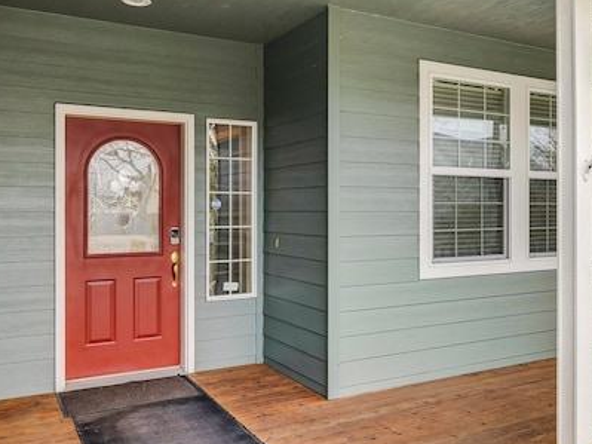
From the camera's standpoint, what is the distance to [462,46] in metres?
4.48

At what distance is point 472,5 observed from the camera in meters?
3.80

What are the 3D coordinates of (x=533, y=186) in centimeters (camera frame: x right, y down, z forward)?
(200, -30, 482)

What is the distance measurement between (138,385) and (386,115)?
2637 millimetres

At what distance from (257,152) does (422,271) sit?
1640 millimetres

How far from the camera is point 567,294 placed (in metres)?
2.82

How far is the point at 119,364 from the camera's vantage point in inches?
180

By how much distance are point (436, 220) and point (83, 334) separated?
2.69 metres

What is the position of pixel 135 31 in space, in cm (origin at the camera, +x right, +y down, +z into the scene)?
(-116, -139, 445)

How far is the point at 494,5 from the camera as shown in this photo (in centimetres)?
379

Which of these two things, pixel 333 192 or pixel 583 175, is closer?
pixel 583 175

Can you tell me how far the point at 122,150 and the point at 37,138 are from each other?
1.86 ft

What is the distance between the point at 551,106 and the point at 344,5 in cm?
220

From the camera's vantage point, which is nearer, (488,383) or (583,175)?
(583,175)

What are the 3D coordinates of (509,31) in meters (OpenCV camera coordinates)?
(1.64, -1.46, 4.38)

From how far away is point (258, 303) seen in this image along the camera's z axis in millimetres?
4886

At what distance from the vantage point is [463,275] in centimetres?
450

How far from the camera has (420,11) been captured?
13.0ft

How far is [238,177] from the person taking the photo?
16.0 feet

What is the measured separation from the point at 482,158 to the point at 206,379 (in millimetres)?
2709

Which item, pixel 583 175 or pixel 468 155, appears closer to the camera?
pixel 583 175
